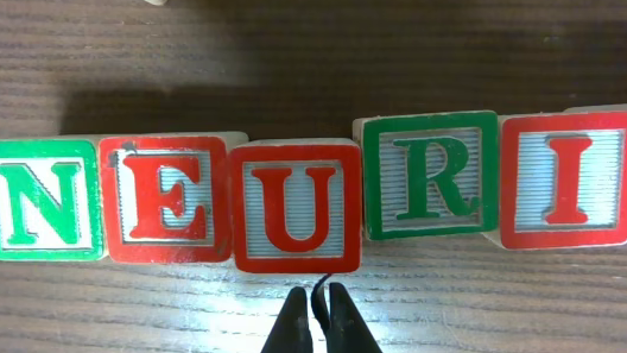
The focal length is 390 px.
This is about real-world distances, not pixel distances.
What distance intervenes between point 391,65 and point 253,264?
68mm

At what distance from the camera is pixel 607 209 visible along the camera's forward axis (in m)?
0.09

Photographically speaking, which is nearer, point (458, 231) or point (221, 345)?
point (458, 231)

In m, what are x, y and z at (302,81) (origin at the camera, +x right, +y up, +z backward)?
(-0.003, 0.028, -0.114)

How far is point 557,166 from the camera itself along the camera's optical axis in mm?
86

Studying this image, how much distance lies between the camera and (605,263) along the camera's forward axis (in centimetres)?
11.9

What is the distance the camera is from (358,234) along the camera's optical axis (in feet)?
0.29

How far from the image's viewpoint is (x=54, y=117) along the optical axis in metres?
0.12

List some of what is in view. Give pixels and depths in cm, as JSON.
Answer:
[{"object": "tabletop", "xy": [290, 39], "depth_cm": 11.2}]

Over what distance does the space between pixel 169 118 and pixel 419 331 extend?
0.10 meters

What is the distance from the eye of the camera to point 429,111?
0.375 ft

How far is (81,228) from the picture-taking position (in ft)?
0.29

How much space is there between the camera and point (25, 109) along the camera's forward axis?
0.12 meters

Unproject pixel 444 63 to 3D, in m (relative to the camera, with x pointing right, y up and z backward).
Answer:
(0.038, 0.033, -0.112)

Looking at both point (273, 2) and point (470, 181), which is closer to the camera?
point (470, 181)

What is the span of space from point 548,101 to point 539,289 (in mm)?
58

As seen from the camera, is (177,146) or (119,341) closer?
(177,146)

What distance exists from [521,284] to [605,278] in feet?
0.08
